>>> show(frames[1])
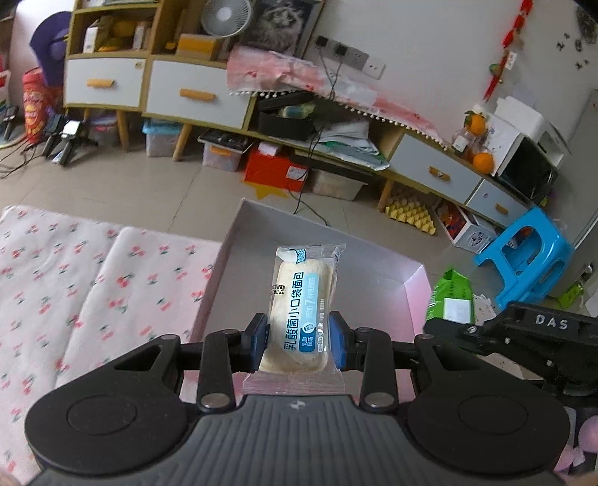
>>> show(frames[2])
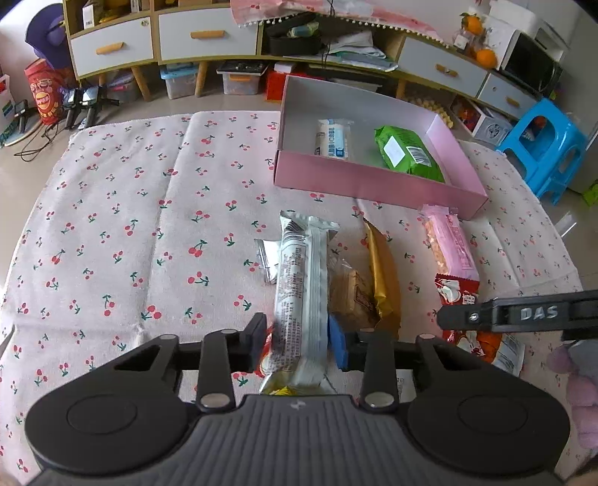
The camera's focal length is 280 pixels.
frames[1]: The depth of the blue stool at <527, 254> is 113.3 cm.
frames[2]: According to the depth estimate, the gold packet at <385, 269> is 21.8 cm from the camera.
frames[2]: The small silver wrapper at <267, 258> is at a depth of 21.5 cm.
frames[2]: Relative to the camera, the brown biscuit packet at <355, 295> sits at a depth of 18.0 cm.
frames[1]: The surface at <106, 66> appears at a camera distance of 61.0 cm.
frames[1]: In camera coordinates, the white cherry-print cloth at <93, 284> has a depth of 21.1 cm.
